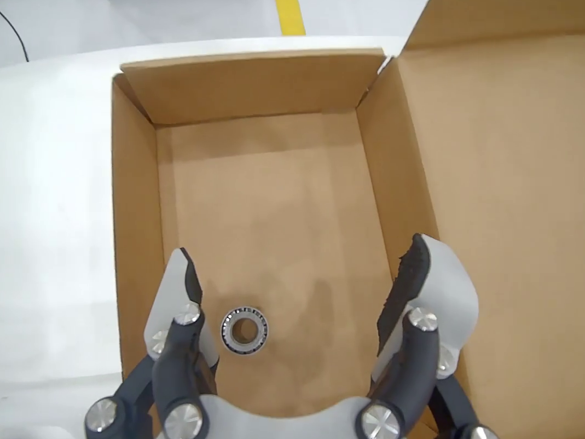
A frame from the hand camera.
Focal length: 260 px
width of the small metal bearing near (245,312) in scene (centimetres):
4
